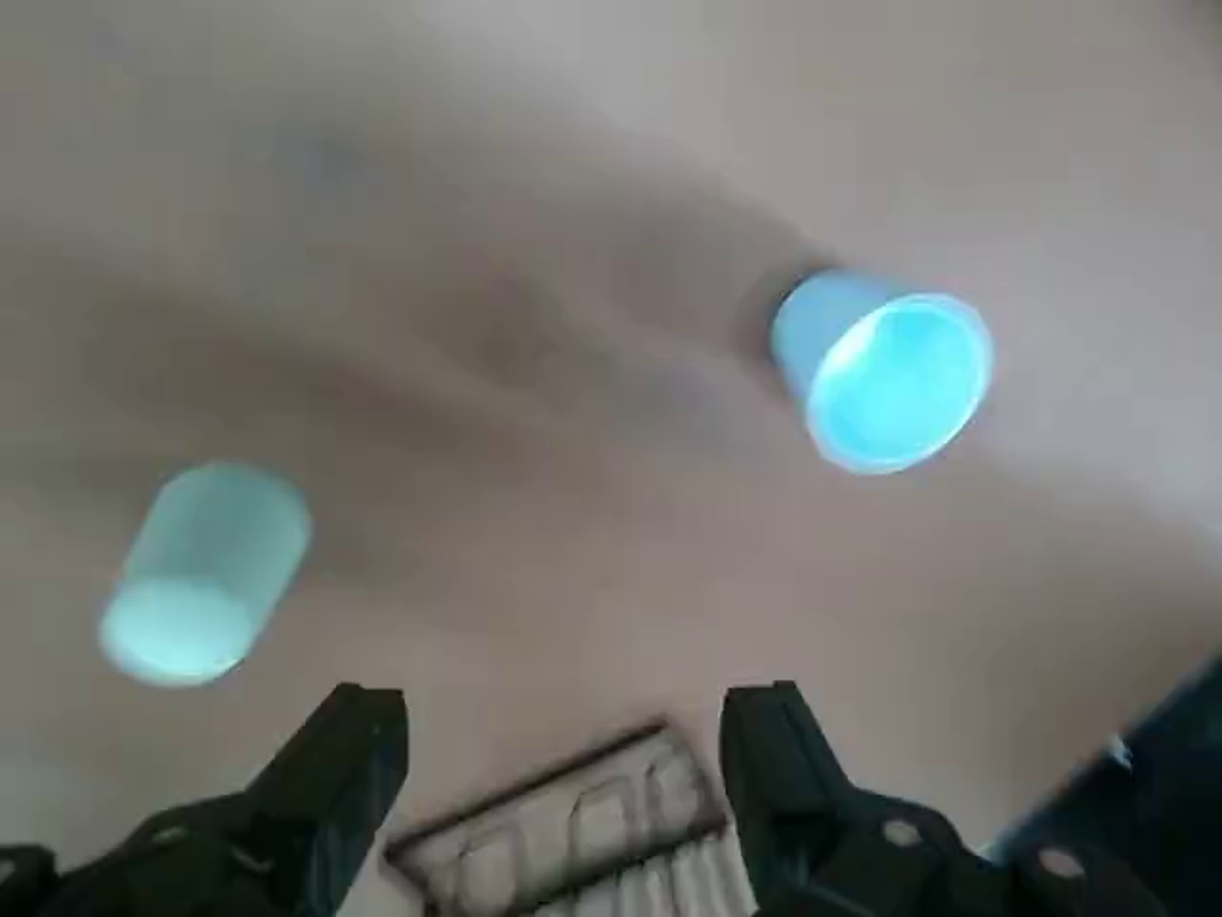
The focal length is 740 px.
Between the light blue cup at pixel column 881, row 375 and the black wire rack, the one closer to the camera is the light blue cup.
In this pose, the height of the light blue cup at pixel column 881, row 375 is eight centimetres.
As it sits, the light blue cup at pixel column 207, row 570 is nine centimetres tall.
